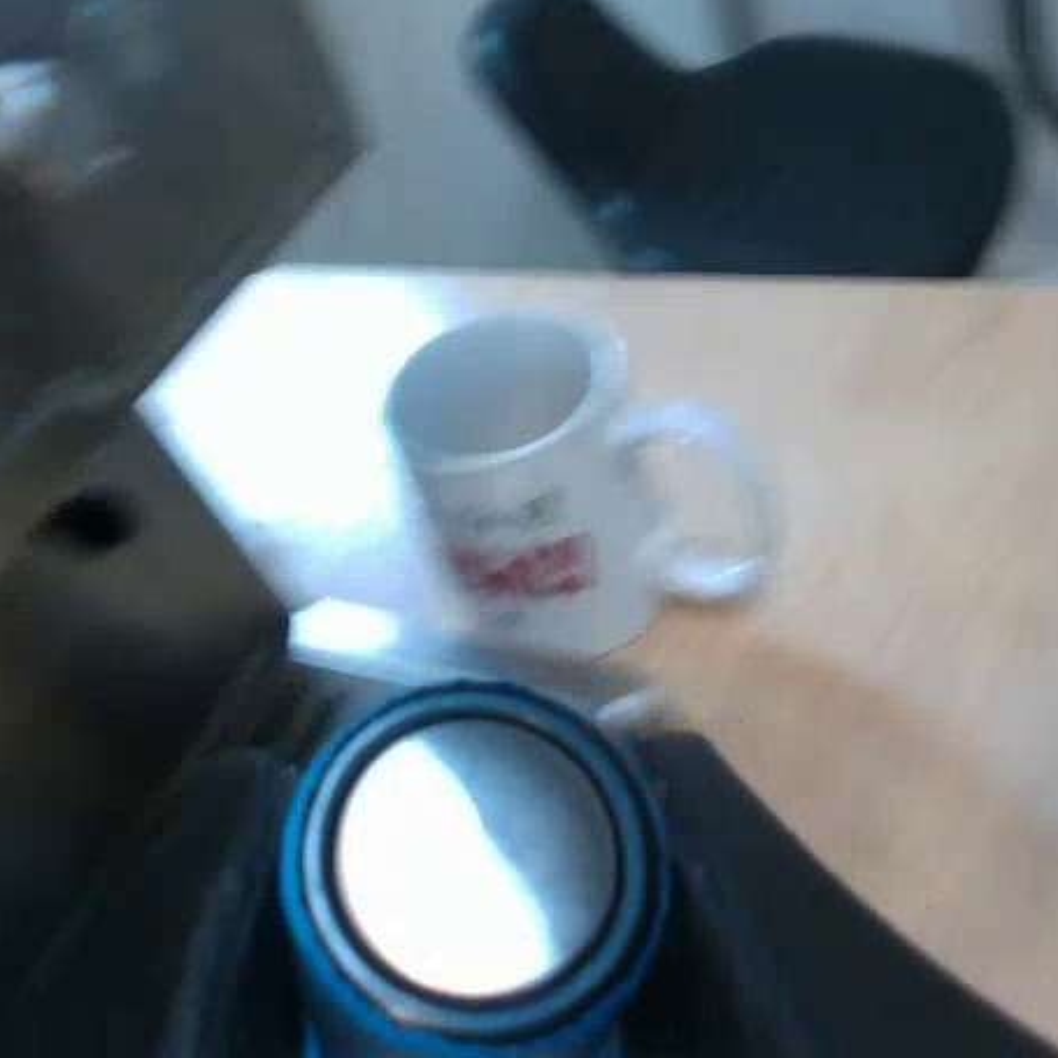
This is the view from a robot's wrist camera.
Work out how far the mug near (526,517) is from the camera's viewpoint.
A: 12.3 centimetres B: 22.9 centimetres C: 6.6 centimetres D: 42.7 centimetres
D: 42.7 centimetres
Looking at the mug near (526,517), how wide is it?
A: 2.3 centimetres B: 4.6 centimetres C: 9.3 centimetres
C: 9.3 centimetres
